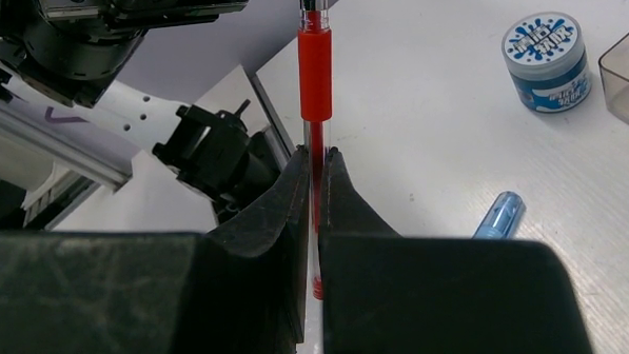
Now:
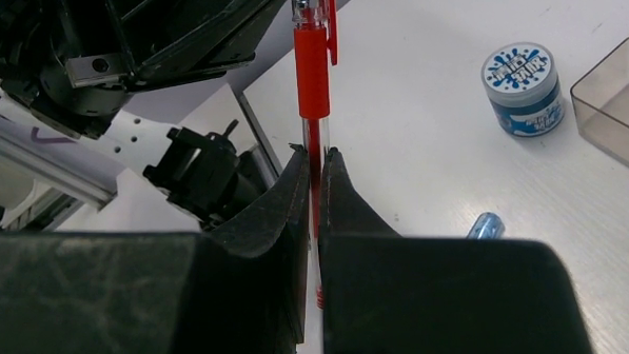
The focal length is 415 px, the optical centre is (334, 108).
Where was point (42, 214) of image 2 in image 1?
[61, 196]
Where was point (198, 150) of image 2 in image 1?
[208, 128]
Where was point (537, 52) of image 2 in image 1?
[563, 21]
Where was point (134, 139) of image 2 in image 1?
[143, 117]
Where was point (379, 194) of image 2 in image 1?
[394, 173]
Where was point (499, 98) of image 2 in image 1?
[521, 71]
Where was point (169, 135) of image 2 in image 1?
[178, 113]
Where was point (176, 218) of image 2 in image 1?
[187, 198]
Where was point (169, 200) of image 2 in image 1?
[179, 179]
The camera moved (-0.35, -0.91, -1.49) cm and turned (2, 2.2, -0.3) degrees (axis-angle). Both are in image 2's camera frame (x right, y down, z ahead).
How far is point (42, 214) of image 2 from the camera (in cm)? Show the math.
Match in image 1: (61, 196)
Lens distortion: small
Corrected for the turn = (61, 196) rotated by (-2, -2.2, 0.3) degrees = (35, 212)
Shift in x = 35 - 42 = -7 px, too small to triangulate
Estimated depth: about 83.8 cm
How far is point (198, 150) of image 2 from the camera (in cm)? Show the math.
Match in image 1: (208, 128)
Lens distortion: small
Corrected for the turn = (208, 128) rotated by (-2, -2.2, 0.3) degrees = (190, 142)
Shift in x = 190 - 198 = -8 px, too small to triangulate
Estimated depth: about 43.7 cm
